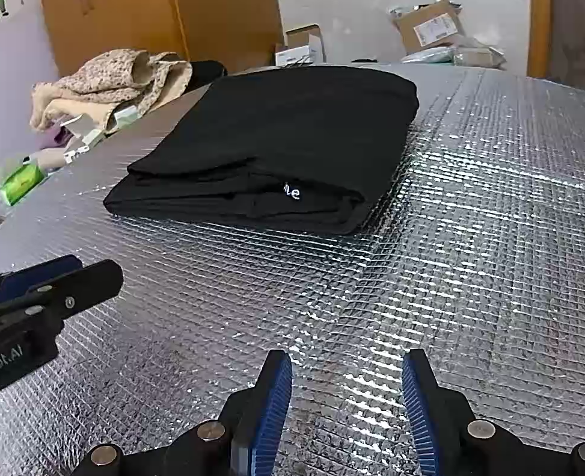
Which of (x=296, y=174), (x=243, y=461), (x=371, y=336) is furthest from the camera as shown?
(x=296, y=174)

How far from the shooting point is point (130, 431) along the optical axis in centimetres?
13.8

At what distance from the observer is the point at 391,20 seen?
45.15 inches

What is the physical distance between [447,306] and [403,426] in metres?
0.062

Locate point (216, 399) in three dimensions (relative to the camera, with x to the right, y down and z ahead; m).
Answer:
(-0.034, 0.067, 0.145)

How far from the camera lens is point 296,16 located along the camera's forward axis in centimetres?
130.9

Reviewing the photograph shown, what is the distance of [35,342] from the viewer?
0.343 feet

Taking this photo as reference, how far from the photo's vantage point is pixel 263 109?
271 millimetres

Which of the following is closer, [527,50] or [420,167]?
[420,167]

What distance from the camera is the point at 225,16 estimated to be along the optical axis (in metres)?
1.075

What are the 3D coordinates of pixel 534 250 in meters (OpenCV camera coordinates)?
(0.131, 0.005, 0.171)

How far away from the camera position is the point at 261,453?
0.239 feet

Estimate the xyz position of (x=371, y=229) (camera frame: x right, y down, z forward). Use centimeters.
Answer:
(4.5, -0.5, 21.0)

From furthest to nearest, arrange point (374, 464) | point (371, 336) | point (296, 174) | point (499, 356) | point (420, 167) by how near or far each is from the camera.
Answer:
point (420, 167)
point (296, 174)
point (371, 336)
point (499, 356)
point (374, 464)

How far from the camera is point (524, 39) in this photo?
935mm

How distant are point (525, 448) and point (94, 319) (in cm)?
22.2

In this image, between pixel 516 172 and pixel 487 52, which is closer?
pixel 516 172

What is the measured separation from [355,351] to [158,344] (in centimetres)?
9.9

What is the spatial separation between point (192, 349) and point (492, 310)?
0.142 metres

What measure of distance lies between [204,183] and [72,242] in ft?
0.458

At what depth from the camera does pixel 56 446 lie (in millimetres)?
135

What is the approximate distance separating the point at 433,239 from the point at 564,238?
0.082 metres

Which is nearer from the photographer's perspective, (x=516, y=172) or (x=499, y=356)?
(x=499, y=356)
